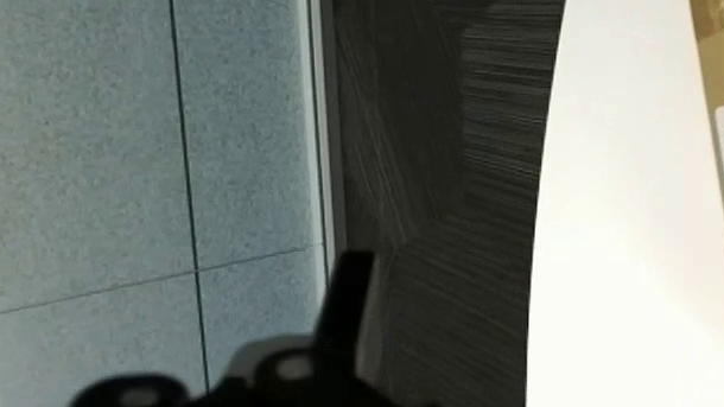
1. Not the pixel distance, the real one: how far is the surface at (x=646, y=304) from the surface at (x=505, y=107)? Answer in m.
About 1.40 metres
2. Taking depth into account, what's the distance between the surface at (x=476, y=122) and the surface at (x=214, y=86)? Answer in m.
About 0.83 metres
3. Verify: the surface at (x=476, y=122) has smaller depth from the camera than the surface at (x=279, y=113). Answer yes or no.
Yes
4. For this photo, is the surface at (x=214, y=86) or the surface at (x=715, y=57) closer to the camera?
The surface at (x=715, y=57)
5. Which lies at a shorter distance from the camera: the surface at (x=505, y=107) or the surface at (x=151, y=212)?
The surface at (x=505, y=107)
6. Could you estimate how far the surface at (x=646, y=304) is from the camera? Answer in m.
About 0.41 metres
